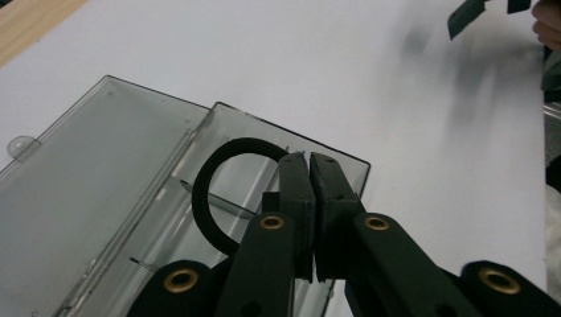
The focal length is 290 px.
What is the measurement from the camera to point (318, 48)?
1.031ft

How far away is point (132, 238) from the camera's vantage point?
8.13 inches

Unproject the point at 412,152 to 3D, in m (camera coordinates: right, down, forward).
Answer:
(0.122, -0.006, 0.265)

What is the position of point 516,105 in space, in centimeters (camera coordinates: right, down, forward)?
(25.1, -5.7, 30.3)

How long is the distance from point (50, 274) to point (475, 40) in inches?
18.70

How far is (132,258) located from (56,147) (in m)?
0.12

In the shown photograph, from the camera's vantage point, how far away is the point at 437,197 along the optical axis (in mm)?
247

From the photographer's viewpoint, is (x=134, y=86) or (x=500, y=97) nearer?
(x=134, y=86)

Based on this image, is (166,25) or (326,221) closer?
(326,221)

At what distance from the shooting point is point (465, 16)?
269mm

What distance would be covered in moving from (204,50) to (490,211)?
1.012ft

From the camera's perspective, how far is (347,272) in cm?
7.8

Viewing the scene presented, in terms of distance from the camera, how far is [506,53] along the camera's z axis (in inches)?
13.30

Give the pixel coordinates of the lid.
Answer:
(85, 178)

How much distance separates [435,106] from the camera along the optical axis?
0.29 meters

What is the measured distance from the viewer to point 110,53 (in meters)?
0.29

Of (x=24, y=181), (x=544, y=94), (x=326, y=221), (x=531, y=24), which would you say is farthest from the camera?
(x=531, y=24)

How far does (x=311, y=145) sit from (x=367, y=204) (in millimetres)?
73
